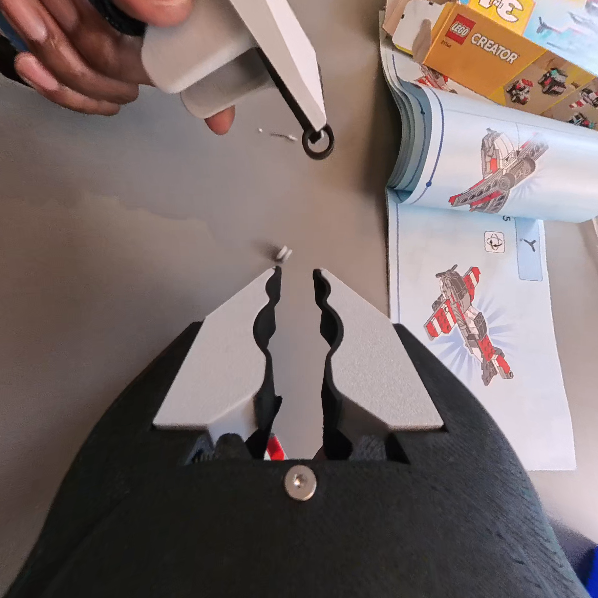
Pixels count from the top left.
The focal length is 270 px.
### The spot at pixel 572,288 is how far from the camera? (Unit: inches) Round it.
8

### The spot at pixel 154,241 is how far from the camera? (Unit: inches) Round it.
7

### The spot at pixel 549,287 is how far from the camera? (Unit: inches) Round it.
8

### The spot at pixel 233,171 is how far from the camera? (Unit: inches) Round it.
8

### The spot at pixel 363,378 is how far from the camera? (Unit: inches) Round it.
3

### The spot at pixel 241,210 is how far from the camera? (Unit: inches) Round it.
8

